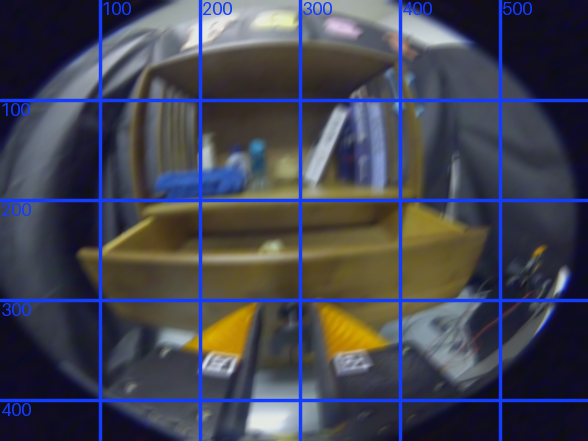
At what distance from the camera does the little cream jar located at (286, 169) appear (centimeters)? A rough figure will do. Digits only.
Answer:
55
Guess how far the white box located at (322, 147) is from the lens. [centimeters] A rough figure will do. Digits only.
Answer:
47
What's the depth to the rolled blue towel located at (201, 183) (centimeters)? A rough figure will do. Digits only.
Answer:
35
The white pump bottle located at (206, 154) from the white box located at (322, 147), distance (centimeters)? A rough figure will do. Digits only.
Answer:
34
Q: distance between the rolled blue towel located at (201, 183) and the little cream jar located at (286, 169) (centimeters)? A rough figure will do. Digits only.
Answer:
27
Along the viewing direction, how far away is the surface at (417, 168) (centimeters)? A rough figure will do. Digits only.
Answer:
33
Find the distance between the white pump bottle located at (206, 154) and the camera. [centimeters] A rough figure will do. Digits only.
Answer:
53
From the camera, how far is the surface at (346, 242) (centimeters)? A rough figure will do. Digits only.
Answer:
40
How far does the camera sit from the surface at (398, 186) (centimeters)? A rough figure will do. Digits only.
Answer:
40
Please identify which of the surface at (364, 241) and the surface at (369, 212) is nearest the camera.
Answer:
surface at (364, 241)
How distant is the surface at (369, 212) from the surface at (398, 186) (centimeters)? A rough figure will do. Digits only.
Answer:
11
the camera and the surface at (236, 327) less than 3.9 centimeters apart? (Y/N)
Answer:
N
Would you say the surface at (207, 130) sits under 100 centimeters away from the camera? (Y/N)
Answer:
Y
